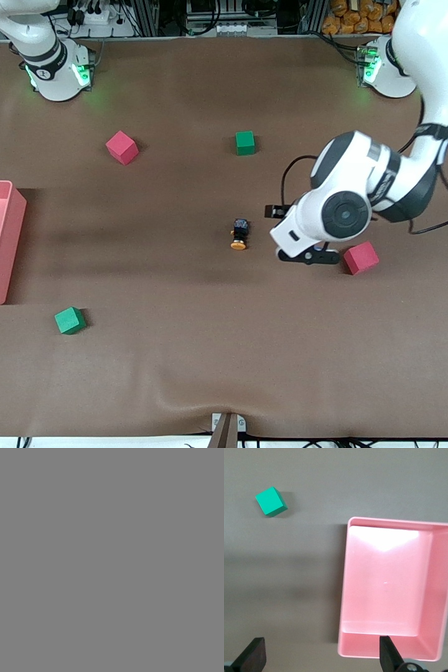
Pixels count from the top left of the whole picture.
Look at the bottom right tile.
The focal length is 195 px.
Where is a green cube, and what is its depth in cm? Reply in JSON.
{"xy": [271, 502], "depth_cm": 44.8}
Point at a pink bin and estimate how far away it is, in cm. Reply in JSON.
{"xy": [399, 522], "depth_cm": 41.0}
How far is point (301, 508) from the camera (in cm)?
49.3
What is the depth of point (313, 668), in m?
0.568
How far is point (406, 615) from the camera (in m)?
0.541
